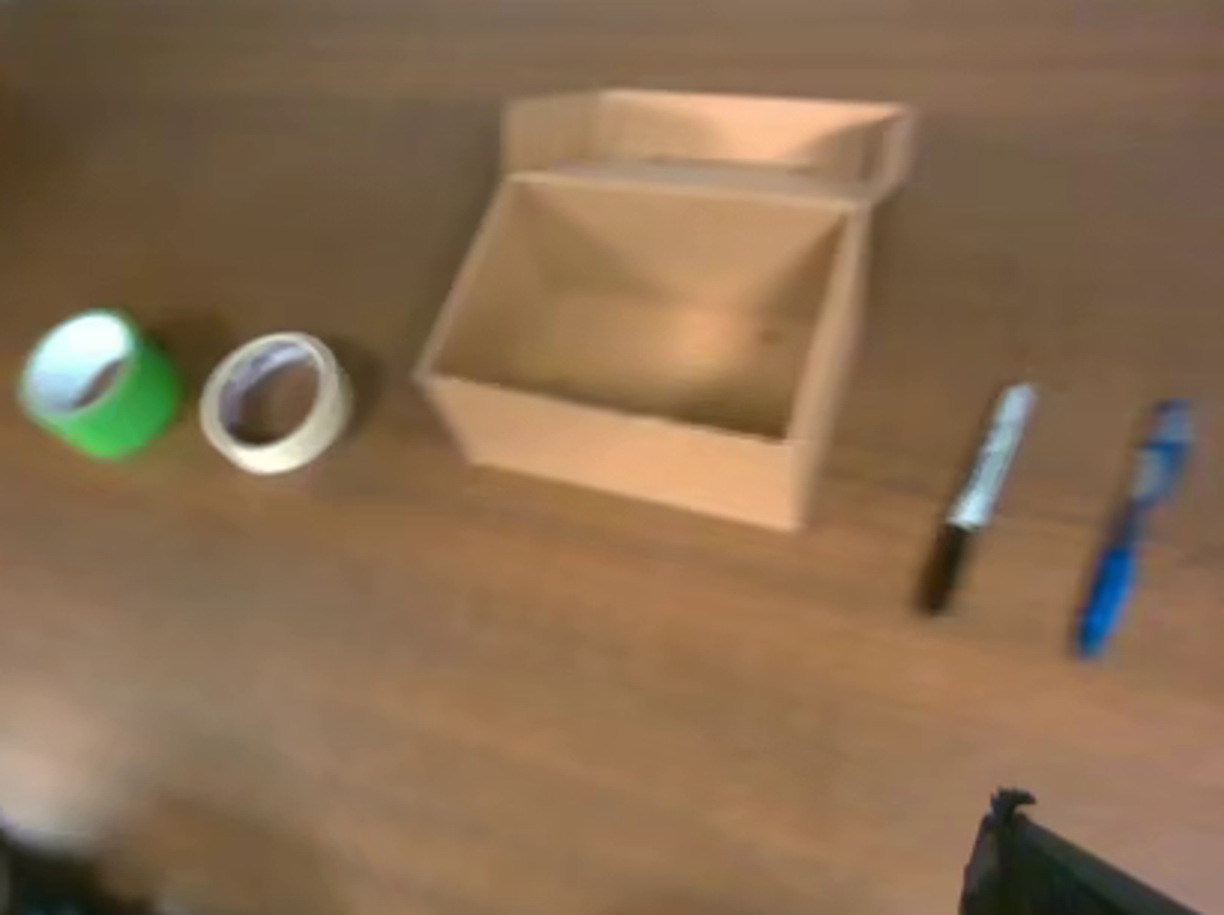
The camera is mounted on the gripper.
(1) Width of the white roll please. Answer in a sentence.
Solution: The real-world width of the white roll is close to 0.098 m.
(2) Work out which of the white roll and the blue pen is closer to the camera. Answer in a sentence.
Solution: Out of the white roll and the blue pen, closest to the camera is the blue pen.
